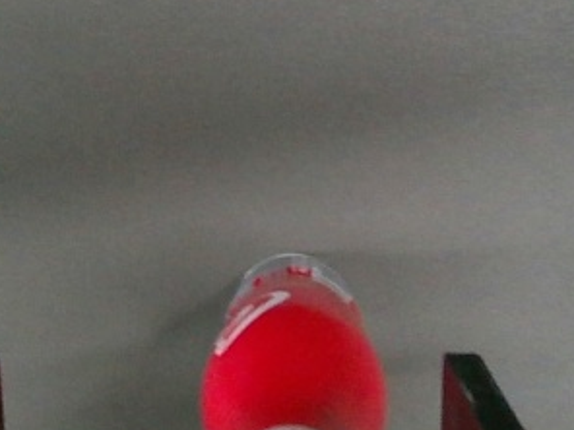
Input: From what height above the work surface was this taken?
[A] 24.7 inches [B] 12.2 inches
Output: B
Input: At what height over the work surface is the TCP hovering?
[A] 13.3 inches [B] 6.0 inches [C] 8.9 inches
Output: B
